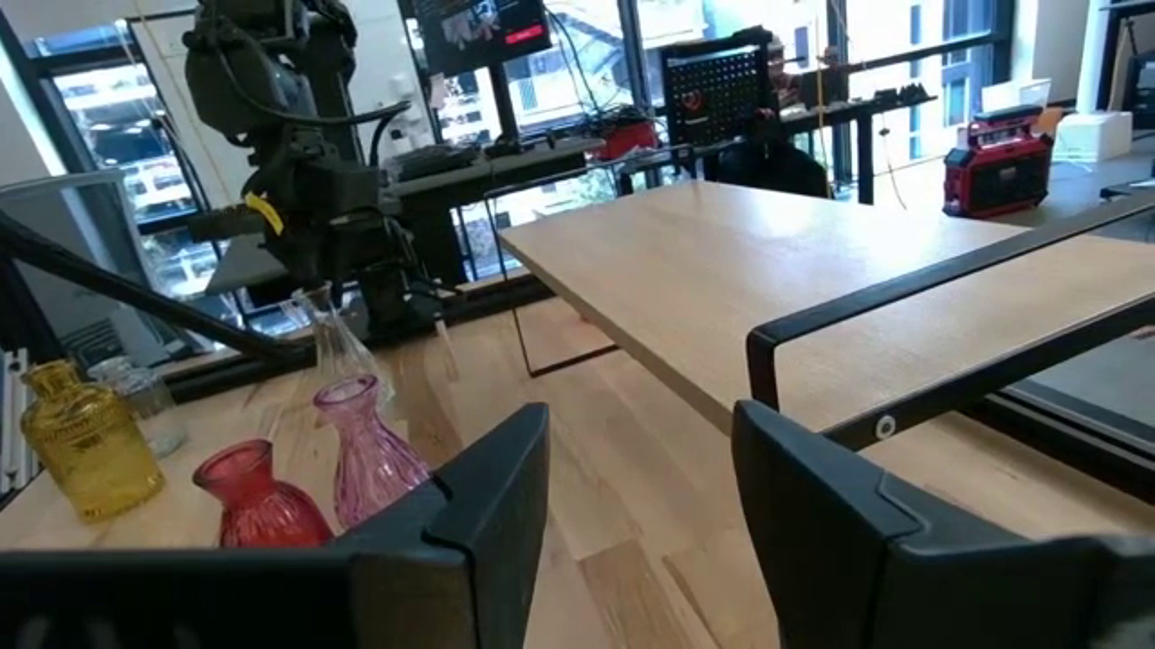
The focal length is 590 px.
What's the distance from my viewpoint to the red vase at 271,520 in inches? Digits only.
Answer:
11.6
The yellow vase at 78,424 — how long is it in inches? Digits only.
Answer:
5.1
